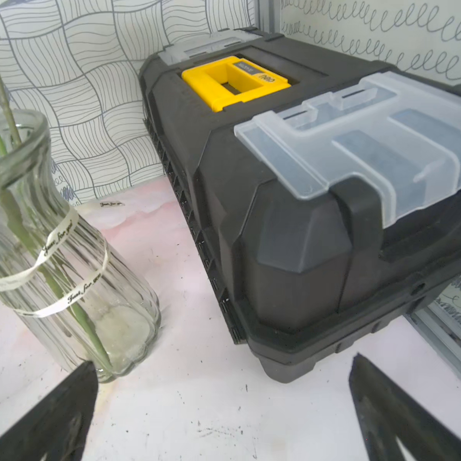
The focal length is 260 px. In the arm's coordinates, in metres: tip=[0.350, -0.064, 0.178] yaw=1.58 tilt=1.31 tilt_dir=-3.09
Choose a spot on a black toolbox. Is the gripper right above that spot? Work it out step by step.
Black toolbox: pixel (333, 199)
Where the gripper would land: (253, 460)
Offset right in the image ≈ 0.055 m
Offset up in the image ≈ 0.058 m
Image right, in the arm's axes = (cos(yaw), sin(yaw)) = (cos(1.58), sin(1.58)) = (-0.009, 1.000)
Image up, in the arm's axes = (-sin(yaw), cos(yaw)) = (-1.000, -0.009)
Move = offset right × image right + offset up × image up = 0.055 × (-0.009, 1.000) + 0.058 × (-1.000, -0.009) = (-0.058, 0.054) m
Target = tip + move = (0.350, -0.064) + (-0.058, 0.054) = (0.292, -0.010) m
Length of the move = √((-0.058)² + 0.054²) = 0.079 m
Lined up (within 0.02 m)? 0.079 ≥ 0.02, so no
